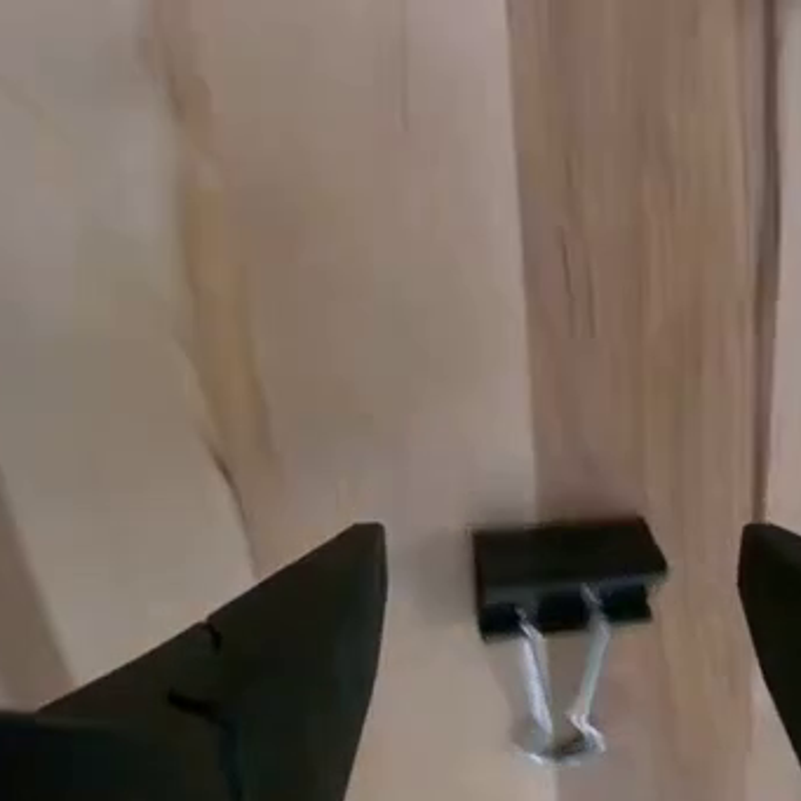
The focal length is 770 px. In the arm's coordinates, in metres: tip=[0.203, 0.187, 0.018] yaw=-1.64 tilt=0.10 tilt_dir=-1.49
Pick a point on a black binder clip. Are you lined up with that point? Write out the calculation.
Black binder clip: at (571, 571)
Going straight down, the gripper lands at: (544, 473)
Error right in the image ≈ 0.004 m
Error up in the image ≈ -0.016 m
Image right, in the arm's axes = (cos(yaw), sin(yaw)) = (cos(-1.64), sin(-1.64)) = (-0.069, -0.998)
Image up, in the arm's axes = (-sin(yaw), cos(yaw)) = (0.998, -0.069)
Move = error right * image right + error up * image up = 0.004 * (-0.069, -0.998) + (-0.016) * (0.998, -0.069) = (-0.016, -0.003) m
Goal = tip + move = (0.203, 0.187) + (-0.016, -0.003) = (0.187, 0.184) m
Distance to move = sqrt((-0.016)^2 + (-0.003)^2) = 0.016 m
Lined up (within 0.02 m)? 0.016 < 0.02, so yes
